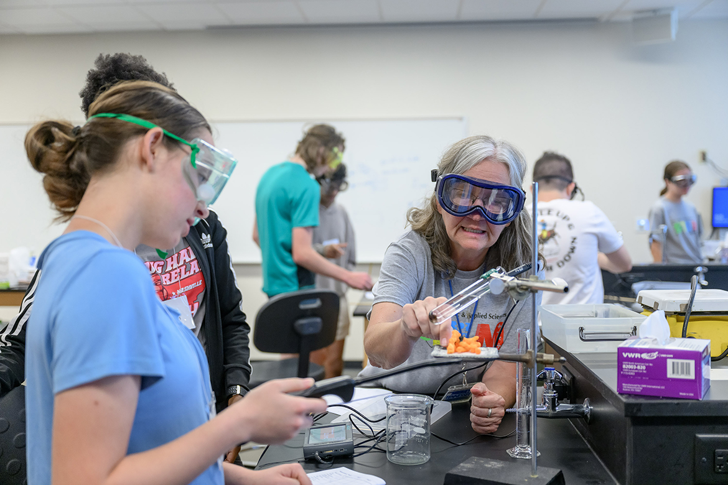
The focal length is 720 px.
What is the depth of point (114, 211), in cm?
91.1
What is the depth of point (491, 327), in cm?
150.3
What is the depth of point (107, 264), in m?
0.843
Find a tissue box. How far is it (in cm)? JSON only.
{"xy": [664, 367], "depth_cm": 107.2}
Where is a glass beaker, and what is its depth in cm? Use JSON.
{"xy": [408, 428], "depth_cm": 122.4}
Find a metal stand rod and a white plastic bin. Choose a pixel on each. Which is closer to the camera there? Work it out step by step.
Metal stand rod: at (534, 330), depth ≈ 109.9 cm
White plastic bin: at (588, 326), depth ≈ 134.6 cm
Depths: 109.9 < 134.6
Closer to the camera: metal stand rod
